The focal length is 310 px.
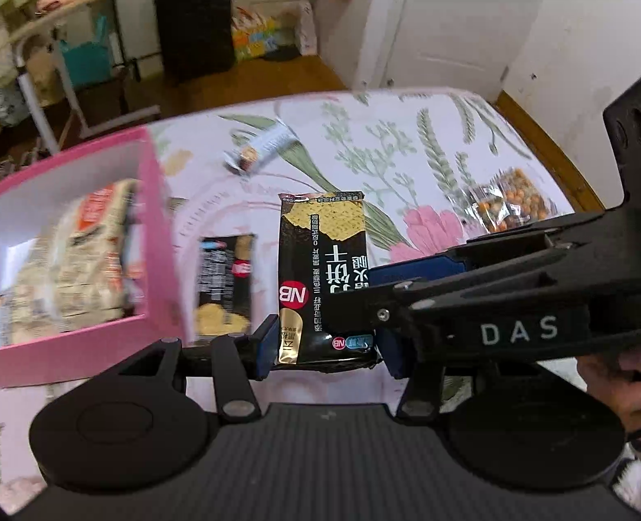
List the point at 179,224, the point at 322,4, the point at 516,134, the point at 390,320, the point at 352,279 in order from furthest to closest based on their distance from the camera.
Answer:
the point at 322,4, the point at 516,134, the point at 179,224, the point at 352,279, the point at 390,320

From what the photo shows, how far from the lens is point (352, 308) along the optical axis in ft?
0.40

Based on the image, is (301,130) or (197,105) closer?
(301,130)

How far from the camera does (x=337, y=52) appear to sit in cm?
127.8

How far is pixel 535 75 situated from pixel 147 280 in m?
1.94

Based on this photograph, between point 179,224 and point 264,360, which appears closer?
point 264,360

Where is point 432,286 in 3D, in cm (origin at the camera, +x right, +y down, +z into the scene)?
(3.2, 0.8, 8.5)

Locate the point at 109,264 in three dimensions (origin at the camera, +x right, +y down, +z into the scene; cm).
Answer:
(-16.8, 0.5, 20.1)

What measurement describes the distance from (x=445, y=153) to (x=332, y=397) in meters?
0.38

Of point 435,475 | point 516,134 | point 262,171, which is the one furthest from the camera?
point 516,134

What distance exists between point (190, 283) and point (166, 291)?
0.196 ft

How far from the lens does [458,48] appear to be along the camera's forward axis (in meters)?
1.13

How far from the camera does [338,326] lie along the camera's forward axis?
0.13 meters

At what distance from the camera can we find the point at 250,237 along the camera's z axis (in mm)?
307

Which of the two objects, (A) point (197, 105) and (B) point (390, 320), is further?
(A) point (197, 105)

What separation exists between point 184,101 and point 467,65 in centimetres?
143.5

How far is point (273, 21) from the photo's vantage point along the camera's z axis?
1287 millimetres

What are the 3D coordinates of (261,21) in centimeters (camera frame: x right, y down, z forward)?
(-32.3, -127.6, 124.2)

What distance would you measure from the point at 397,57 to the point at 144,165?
4.401 ft

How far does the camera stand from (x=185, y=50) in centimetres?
108.3

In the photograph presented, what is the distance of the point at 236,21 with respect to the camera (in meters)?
1.18

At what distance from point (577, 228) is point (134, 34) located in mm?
1754

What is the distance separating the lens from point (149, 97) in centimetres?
113.2
